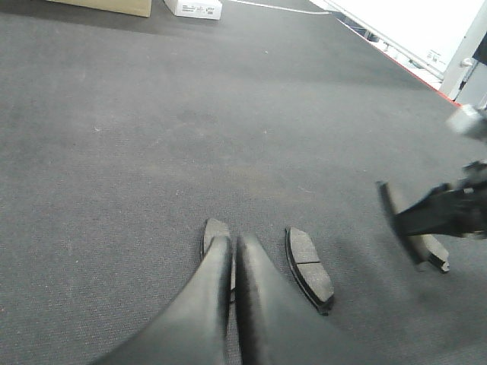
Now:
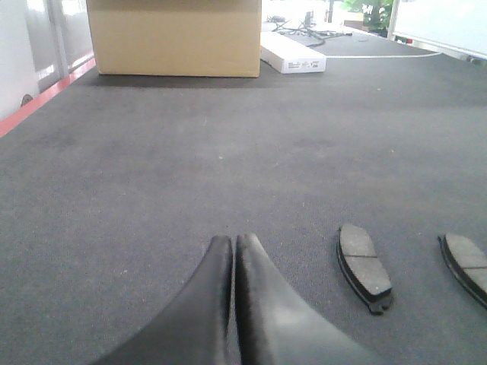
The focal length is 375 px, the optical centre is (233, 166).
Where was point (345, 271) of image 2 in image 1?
hidden
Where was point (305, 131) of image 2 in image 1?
[190, 101]
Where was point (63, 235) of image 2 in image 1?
out of view
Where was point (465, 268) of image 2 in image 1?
[298, 264]
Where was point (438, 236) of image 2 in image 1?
[285, 229]
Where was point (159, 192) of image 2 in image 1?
[23, 174]
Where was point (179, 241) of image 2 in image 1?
[44, 238]
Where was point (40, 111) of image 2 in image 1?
out of view
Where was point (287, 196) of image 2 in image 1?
[162, 182]
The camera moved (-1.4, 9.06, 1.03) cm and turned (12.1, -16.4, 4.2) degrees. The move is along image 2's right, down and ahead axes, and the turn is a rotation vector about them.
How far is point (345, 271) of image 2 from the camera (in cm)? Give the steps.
Match in image 1: hidden, so can't triangulate
Depth ≈ 34.7 cm
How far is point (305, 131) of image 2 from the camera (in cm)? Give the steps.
Match in image 1: (190, 101)
Lens distortion: small
With the camera's turn undone = (190, 101) rotated by (-12.1, 16.4, -4.2) degrees = (297, 180)
Parallax in y = 180 − 131 = 49 px
Pixels from centre = 180 − 166 = 14 px
Depth = (focal length × move down − pixels from centre × move ahead) ÷ parallax = (375 × 9.06 − 14 × 1.03) ÷ 49 = (3397.5 − 14.42) ÷ 49 = 3383.08 ÷ 49 = 69.0 cm
